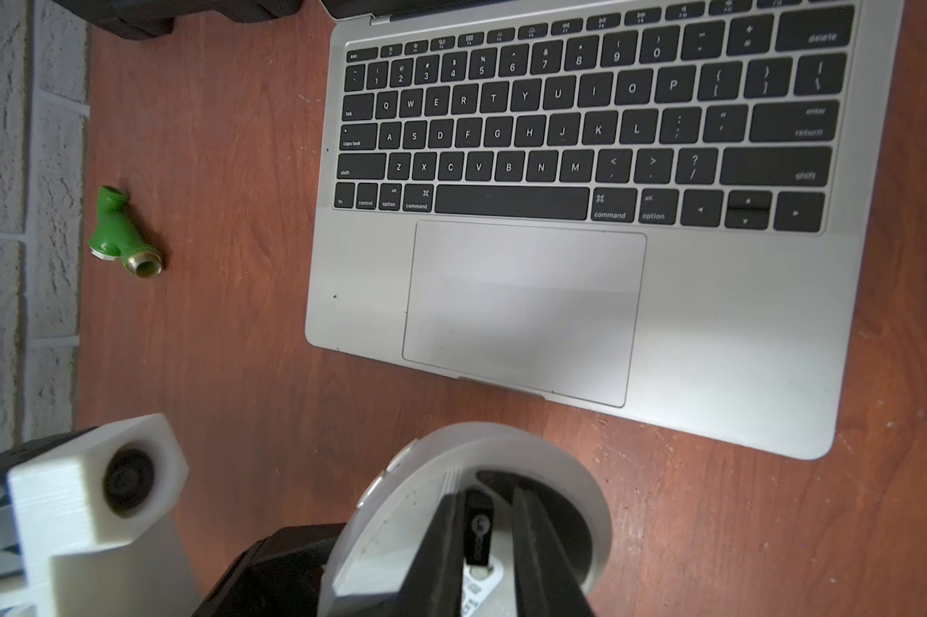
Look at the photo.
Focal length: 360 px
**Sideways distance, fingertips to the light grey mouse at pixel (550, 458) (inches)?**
The side offset from the fingertips to the light grey mouse at pixel (550, 458) works out to 0.6 in to the right.

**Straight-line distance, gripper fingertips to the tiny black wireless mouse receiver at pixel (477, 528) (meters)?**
The separation between the fingertips and the tiny black wireless mouse receiver at pixel (477, 528) measures 0.011 m.

